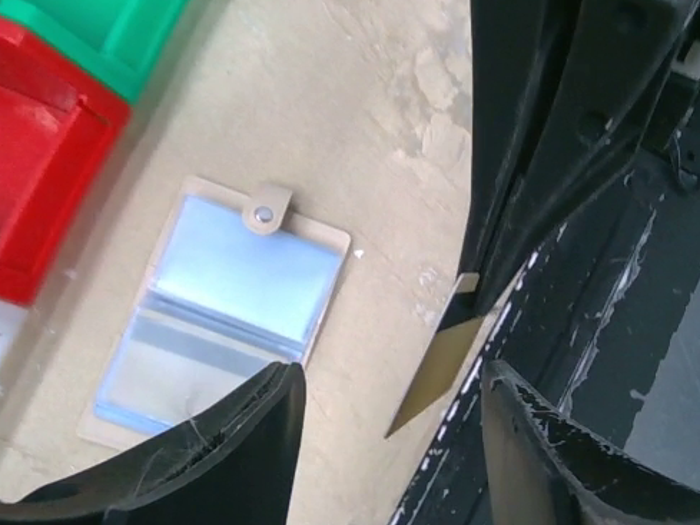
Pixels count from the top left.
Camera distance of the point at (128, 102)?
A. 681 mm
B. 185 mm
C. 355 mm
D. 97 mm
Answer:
C
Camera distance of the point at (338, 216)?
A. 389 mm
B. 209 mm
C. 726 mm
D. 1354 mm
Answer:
A
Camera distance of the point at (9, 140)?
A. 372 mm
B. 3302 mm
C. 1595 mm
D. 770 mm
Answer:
A
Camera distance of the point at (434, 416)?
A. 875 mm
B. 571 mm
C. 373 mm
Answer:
C
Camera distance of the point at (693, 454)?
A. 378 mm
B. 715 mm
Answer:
A
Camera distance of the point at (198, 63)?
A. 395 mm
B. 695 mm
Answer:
A
